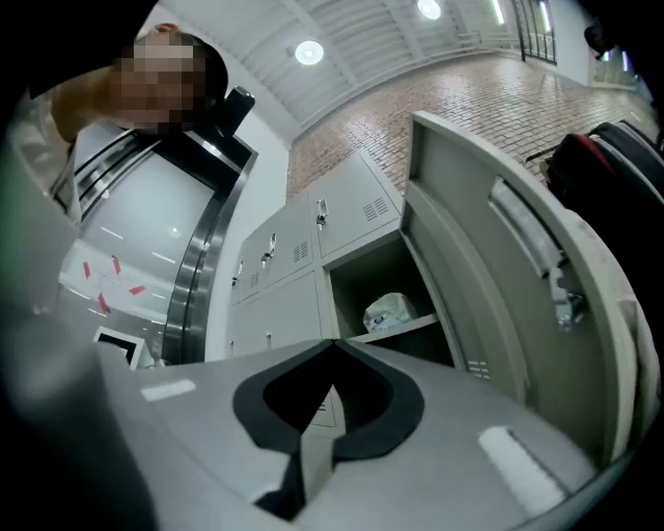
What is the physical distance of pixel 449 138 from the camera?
0.114 meters

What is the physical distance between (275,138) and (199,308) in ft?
10.190

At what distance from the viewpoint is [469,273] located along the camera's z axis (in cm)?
15.2

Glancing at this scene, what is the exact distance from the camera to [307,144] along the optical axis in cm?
218.4

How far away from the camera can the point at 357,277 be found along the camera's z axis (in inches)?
19.01

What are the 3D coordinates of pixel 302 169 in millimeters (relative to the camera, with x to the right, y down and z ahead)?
(-395, -1215, 1822)

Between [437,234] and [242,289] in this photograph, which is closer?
[437,234]

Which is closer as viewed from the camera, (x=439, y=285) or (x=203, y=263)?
(x=439, y=285)

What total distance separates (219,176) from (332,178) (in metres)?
1.265

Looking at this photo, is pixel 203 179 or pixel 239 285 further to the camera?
pixel 203 179

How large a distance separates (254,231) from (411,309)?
2.956 feet

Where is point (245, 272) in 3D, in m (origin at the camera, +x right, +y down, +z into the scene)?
(-0.455, 0.044, 0.750)

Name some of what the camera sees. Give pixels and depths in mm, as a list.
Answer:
- bag (388, 311): 374 mm

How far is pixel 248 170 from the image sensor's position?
1298 millimetres

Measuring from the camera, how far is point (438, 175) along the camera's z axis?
0.169 metres

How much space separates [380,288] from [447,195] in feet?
1.246

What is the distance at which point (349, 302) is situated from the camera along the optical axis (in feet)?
1.532

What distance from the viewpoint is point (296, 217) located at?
2.132ft
